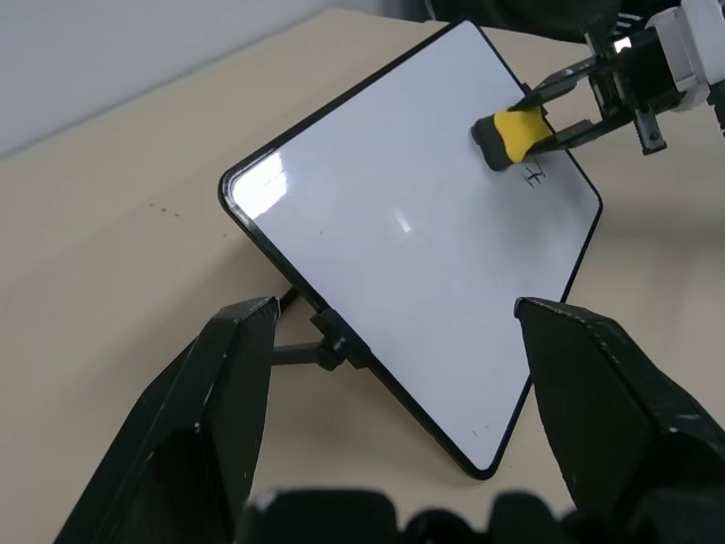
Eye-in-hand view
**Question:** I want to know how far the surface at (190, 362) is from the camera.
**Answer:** 6.9 cm.

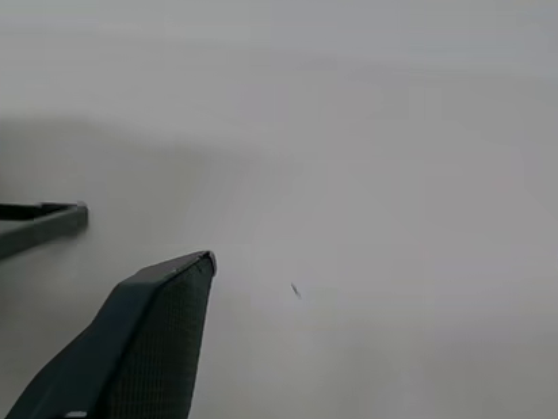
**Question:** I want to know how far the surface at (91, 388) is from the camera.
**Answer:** 6.2 cm.

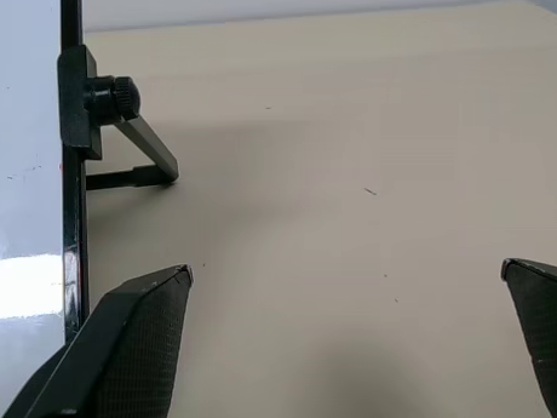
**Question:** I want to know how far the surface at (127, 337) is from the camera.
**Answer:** 6.9 cm.

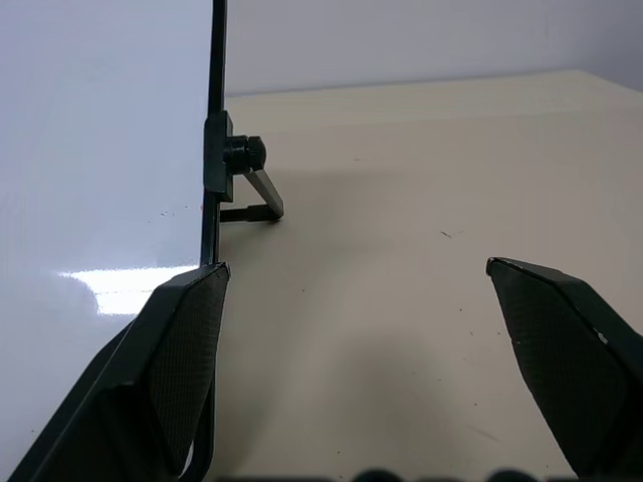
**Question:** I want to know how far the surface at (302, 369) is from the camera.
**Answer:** 17.2 cm.

